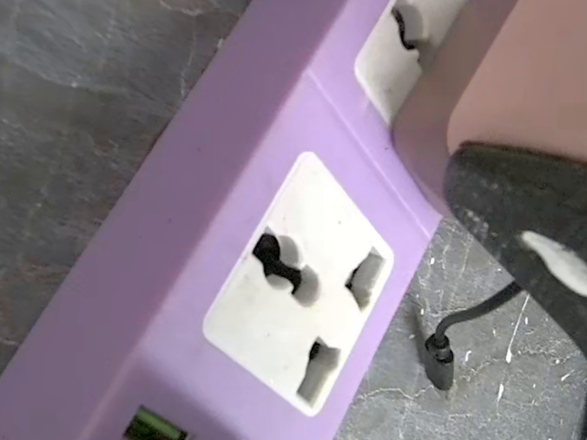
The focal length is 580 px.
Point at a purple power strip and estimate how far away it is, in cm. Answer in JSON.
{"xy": [115, 355], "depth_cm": 8.3}
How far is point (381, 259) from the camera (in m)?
0.111
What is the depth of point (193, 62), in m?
0.116
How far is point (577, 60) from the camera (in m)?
0.089
